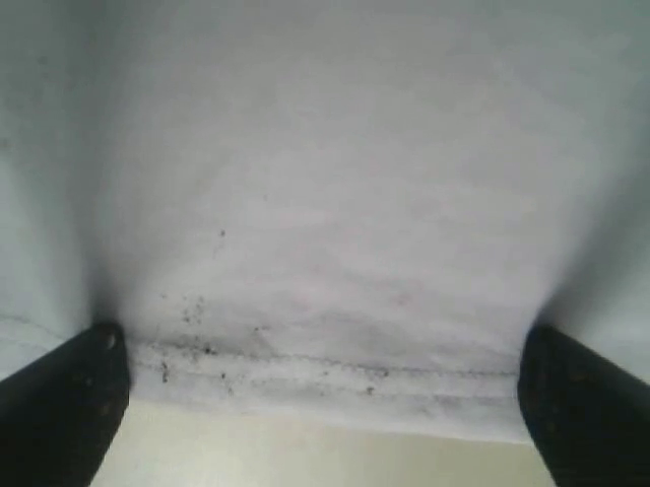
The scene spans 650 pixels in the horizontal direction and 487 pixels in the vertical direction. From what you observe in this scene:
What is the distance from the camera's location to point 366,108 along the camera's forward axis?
0.092 meters

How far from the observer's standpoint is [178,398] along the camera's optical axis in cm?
11.8

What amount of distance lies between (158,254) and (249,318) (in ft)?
0.080

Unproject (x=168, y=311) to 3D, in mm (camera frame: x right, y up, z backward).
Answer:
(-35, -20, -113)

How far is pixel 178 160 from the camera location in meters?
0.097

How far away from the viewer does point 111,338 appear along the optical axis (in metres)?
0.111

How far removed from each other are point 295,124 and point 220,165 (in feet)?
0.055

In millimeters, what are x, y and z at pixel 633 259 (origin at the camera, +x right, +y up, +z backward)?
(64, -7, -104)

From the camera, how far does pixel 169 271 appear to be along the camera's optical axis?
0.108 metres

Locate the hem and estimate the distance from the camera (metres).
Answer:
(325, 379), 0.118 metres

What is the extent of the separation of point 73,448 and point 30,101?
6.6cm

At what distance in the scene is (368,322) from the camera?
0.113 metres

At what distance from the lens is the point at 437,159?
96 mm

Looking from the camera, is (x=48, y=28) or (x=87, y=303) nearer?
(x=48, y=28)

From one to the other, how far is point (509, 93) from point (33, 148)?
0.088m

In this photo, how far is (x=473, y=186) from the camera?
0.098 meters
